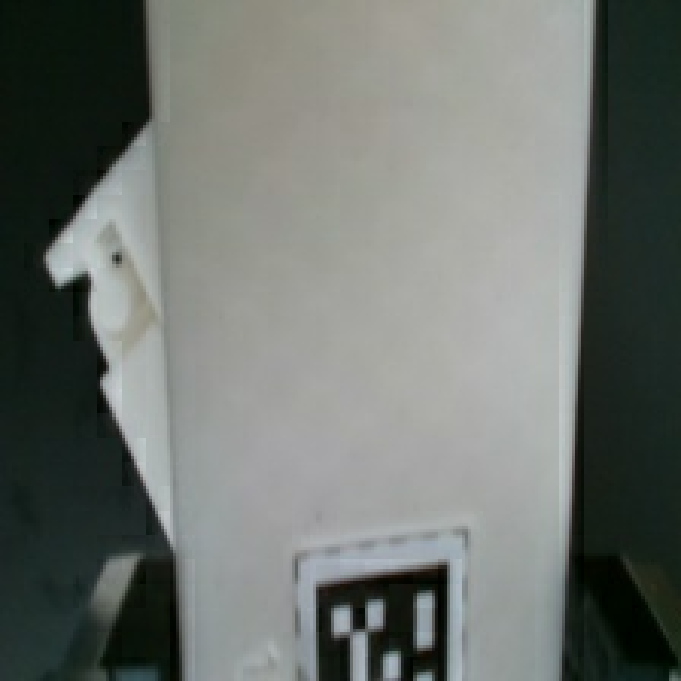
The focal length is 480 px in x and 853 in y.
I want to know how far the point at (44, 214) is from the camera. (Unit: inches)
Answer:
Approximately 8.4 inches.
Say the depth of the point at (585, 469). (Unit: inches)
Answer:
Maybe 10.3 inches.
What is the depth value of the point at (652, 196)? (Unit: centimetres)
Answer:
About 25.2 centimetres from the camera.
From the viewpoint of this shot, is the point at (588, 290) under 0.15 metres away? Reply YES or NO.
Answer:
NO.
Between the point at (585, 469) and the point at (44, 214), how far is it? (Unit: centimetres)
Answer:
Close to 27.8 centimetres.
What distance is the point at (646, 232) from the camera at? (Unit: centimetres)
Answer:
25.4 centimetres or so.
